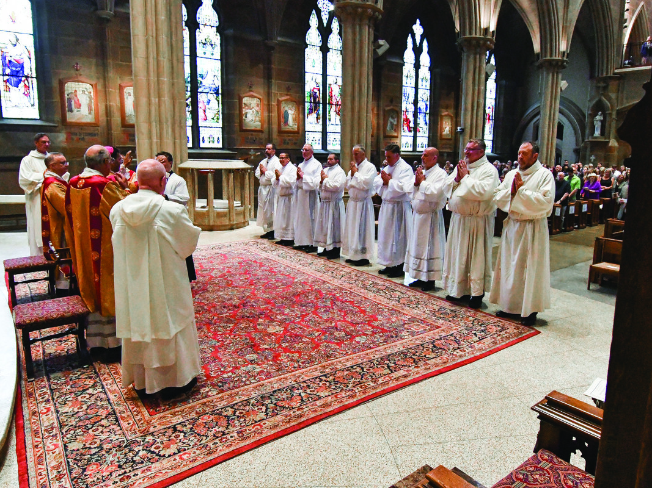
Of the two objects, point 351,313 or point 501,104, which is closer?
point 351,313

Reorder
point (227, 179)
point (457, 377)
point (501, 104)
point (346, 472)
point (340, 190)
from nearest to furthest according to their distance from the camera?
point (346, 472)
point (457, 377)
point (340, 190)
point (227, 179)
point (501, 104)

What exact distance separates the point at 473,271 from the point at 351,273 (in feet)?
6.57

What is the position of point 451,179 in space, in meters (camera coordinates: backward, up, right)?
(-5.75, 0.78, 1.51)

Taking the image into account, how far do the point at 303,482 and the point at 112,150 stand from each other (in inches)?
237

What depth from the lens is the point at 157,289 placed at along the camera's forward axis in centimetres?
299

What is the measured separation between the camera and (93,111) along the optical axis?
13.0 meters

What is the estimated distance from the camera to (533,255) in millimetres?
4763

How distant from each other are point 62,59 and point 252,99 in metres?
5.82

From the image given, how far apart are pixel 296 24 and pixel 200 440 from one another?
16.8 m

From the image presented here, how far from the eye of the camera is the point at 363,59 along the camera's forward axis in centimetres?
1194

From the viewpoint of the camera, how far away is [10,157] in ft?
38.9

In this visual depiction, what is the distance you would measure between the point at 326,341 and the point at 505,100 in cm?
2338

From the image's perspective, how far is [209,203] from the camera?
10164 mm

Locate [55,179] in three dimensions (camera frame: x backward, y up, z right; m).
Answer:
(-4.99, 0.70, -2.90)

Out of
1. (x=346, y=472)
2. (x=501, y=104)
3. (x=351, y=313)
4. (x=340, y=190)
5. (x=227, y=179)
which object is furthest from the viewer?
(x=501, y=104)

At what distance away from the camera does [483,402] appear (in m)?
3.33

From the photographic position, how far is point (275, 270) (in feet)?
22.7

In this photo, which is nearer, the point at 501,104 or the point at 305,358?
the point at 305,358

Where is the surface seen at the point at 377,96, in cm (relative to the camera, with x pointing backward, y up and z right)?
(-1938, 604, 211)

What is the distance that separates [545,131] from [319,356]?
17970mm

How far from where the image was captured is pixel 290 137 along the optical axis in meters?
17.2

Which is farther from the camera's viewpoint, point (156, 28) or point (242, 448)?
point (156, 28)
